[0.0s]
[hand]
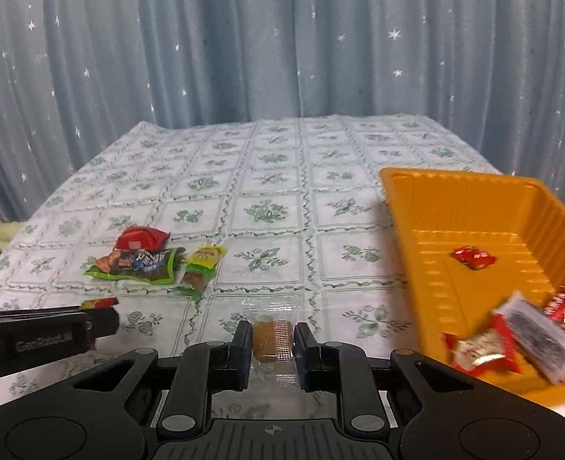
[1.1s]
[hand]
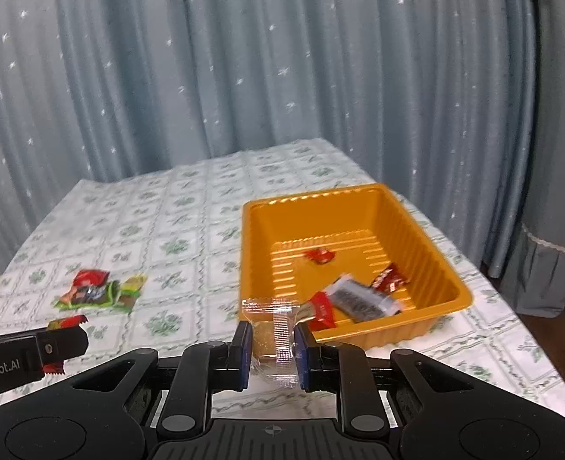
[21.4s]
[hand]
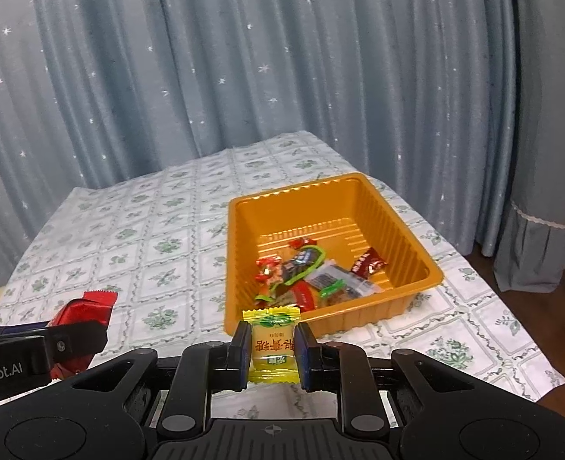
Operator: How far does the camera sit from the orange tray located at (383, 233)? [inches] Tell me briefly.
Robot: It's 15.7in away.
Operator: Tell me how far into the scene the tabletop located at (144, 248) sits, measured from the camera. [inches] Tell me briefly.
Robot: About 21.5in.
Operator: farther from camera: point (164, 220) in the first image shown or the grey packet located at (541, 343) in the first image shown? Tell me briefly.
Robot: That would be point (164, 220) in the first image shown.
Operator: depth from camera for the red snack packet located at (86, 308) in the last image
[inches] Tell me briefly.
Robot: That's 5.9in.
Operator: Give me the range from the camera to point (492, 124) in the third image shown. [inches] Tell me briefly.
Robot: I'd say 42.2in.
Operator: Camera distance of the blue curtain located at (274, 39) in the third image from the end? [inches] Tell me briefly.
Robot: Estimated at 26.1in.
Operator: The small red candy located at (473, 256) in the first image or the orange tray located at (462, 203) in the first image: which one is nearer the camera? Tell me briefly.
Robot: It looks like the small red candy is nearer.
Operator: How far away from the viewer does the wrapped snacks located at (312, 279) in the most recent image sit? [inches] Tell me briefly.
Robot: The wrapped snacks located at (312, 279) in the most recent image sits about 15.1in away.
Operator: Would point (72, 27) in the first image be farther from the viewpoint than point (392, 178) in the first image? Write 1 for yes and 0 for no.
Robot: 1
